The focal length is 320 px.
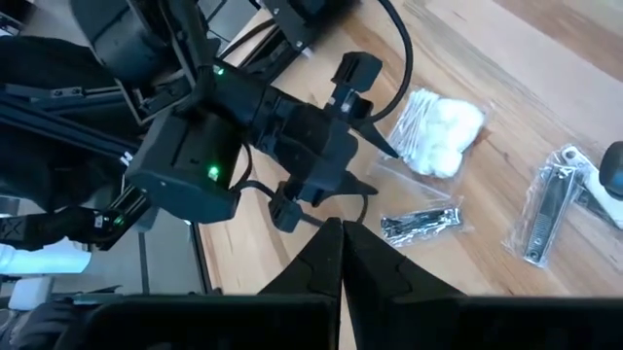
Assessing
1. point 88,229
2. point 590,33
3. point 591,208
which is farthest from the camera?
point 88,229

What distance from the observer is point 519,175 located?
27.1 cm

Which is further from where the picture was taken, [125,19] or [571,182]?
[571,182]

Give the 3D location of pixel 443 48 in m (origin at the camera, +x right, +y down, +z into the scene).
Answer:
(0.147, -0.143, 0.349)

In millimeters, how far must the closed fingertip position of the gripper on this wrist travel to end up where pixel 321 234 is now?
21

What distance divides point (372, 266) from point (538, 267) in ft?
0.809

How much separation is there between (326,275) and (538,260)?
0.838ft

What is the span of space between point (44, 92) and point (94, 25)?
27.4 centimetres

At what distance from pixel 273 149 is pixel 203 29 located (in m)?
0.106

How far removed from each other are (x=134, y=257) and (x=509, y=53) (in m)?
2.405

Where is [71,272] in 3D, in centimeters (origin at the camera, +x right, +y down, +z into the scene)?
(-190.3, 76.4, 247.7)

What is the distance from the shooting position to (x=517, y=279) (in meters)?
0.251

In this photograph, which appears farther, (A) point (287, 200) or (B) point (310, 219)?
(B) point (310, 219)

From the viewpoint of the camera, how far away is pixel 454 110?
30.7cm

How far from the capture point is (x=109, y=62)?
0.218 metres

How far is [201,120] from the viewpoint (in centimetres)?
22.2

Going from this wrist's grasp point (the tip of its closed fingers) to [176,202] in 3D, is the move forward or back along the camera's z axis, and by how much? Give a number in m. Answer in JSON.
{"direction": "forward", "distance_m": 0.113}

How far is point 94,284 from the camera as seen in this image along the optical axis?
236.2cm

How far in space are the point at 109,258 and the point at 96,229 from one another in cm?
210.2

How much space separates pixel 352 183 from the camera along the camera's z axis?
0.331 metres

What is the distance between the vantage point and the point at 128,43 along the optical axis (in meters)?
0.207

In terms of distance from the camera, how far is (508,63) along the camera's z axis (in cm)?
30.3

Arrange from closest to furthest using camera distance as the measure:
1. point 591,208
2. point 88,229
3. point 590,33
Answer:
point 591,208 → point 590,33 → point 88,229

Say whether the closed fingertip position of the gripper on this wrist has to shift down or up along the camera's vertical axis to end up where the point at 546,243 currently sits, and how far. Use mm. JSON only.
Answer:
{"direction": "down", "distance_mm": 34}

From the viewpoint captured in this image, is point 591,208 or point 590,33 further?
point 590,33

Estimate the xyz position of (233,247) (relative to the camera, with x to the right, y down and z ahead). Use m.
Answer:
(-0.113, 0.102, 0.453)

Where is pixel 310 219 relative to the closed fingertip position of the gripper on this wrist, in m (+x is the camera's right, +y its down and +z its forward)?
(-0.012, 0.028, 0.231)
